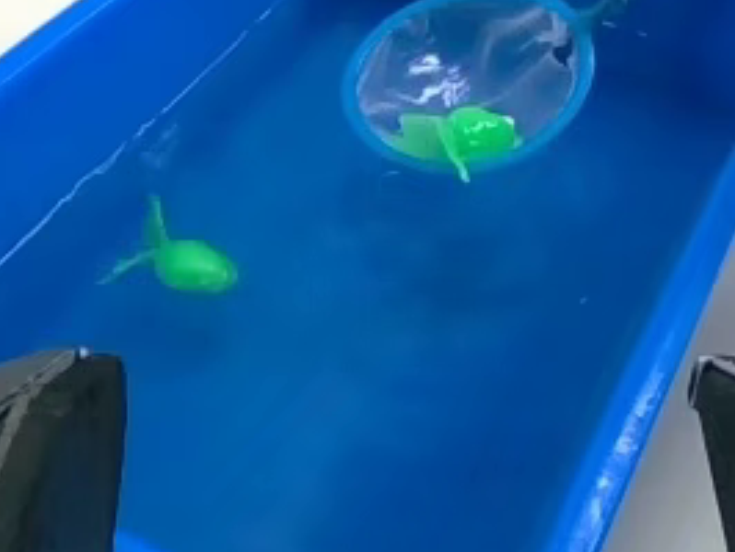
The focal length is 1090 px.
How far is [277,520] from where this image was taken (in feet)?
0.86

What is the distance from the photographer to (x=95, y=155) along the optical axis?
1.044 feet

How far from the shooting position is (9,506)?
0.214ft

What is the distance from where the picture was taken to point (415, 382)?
29.4 centimetres

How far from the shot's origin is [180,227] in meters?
0.33

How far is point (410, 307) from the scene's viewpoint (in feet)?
1.02

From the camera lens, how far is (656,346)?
228mm

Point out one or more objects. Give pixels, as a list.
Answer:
- water (180,258)

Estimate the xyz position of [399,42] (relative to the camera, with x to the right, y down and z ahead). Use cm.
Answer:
(0.9, -7.0, 33.6)

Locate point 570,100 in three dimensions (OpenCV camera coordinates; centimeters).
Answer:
(5.8, -5.0, 31.5)

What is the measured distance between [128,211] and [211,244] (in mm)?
27

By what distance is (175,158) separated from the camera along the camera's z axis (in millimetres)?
346
